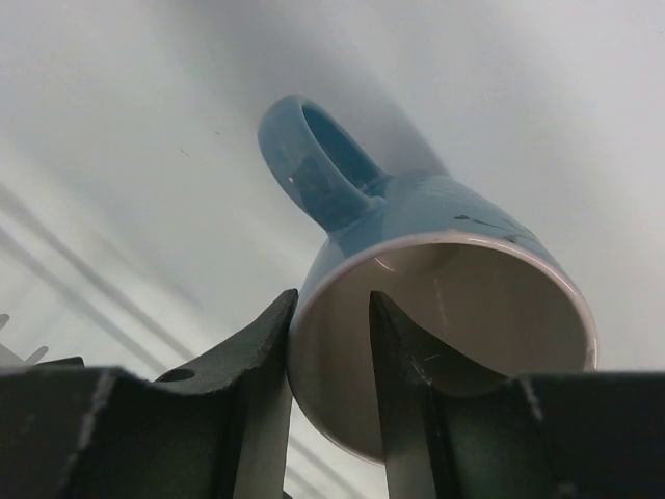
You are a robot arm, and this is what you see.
the pale blue cup L/R - right
